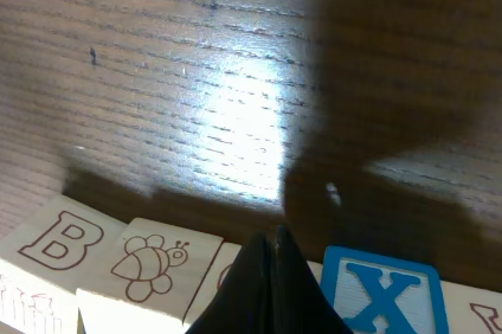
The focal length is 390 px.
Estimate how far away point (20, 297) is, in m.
0.112
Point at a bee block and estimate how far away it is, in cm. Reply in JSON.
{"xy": [136, 293], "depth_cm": 10.0}
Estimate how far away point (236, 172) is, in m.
0.104
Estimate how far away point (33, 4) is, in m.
0.100
